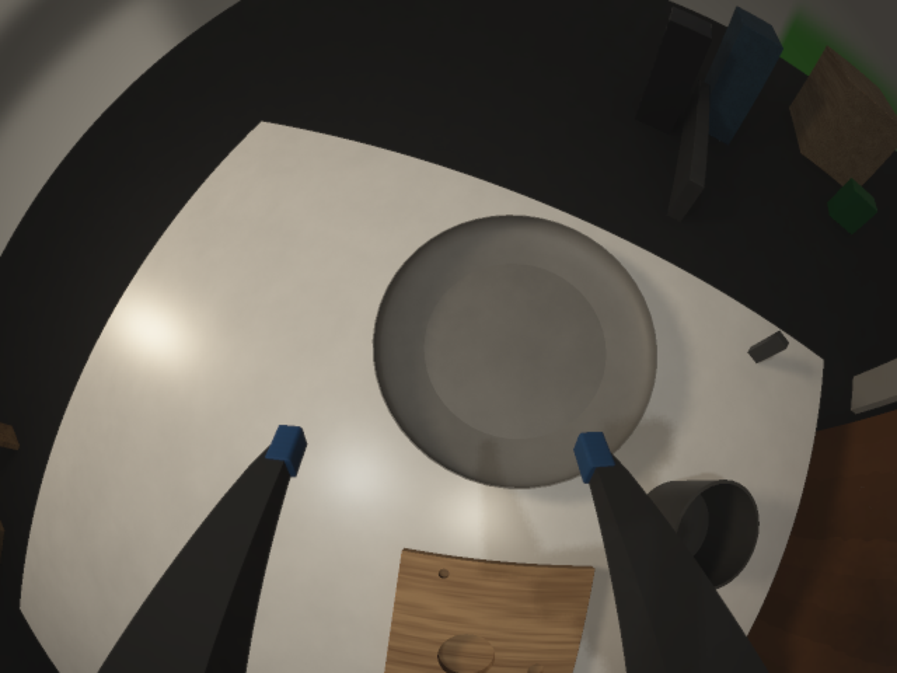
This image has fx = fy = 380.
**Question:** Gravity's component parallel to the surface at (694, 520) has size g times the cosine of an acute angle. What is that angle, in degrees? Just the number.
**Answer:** 90

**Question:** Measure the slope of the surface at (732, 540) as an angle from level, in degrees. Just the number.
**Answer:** 90

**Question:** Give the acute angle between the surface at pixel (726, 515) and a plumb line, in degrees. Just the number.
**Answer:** 0

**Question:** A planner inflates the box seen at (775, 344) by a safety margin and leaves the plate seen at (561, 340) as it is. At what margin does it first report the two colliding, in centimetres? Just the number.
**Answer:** 14.1

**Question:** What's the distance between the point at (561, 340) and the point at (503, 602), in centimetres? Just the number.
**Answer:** 24.7

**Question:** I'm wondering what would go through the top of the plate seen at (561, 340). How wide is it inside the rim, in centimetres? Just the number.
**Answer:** 26.2

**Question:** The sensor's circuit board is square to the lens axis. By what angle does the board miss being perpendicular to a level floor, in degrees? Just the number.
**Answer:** 70

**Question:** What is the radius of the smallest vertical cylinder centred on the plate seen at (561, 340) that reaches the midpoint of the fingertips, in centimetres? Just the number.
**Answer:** 11.9

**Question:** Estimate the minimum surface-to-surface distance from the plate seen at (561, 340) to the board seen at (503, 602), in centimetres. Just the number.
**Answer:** 7.0

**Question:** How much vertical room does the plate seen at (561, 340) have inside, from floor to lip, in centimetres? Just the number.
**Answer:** 2.7

